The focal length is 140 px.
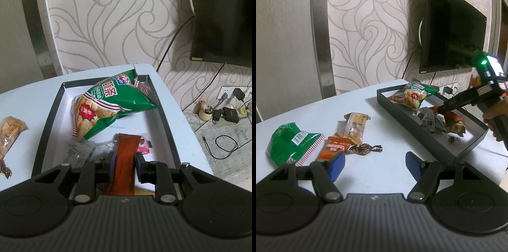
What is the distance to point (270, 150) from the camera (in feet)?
0.711

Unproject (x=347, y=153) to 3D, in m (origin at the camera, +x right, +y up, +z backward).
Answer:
(-0.069, -0.056, -0.283)

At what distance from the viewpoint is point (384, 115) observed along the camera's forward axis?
0.391 m

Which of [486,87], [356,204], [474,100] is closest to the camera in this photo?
[356,204]

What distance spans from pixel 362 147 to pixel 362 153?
0.012 meters

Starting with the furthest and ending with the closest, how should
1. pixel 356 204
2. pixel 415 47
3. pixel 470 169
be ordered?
pixel 415 47, pixel 470 169, pixel 356 204

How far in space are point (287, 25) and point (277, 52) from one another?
0.314 ft

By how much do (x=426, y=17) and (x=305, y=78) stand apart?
0.601m

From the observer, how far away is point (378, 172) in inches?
9.87

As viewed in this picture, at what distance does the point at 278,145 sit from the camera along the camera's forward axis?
0.218m

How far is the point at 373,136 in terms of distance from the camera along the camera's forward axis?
1.065ft

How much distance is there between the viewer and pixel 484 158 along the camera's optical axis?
27.4 centimetres

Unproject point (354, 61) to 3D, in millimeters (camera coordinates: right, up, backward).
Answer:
(-114, 274, -566)

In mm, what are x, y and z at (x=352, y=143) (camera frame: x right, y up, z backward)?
(-61, -36, -295)

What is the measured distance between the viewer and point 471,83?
131.5 cm

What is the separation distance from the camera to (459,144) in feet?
0.998

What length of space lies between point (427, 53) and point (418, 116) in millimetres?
486

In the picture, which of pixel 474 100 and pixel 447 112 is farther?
pixel 447 112

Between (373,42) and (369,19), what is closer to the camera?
(369,19)

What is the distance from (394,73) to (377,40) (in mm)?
206

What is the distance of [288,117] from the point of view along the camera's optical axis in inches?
14.62

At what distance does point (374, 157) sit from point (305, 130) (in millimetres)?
196

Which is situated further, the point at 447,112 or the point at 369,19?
the point at 369,19
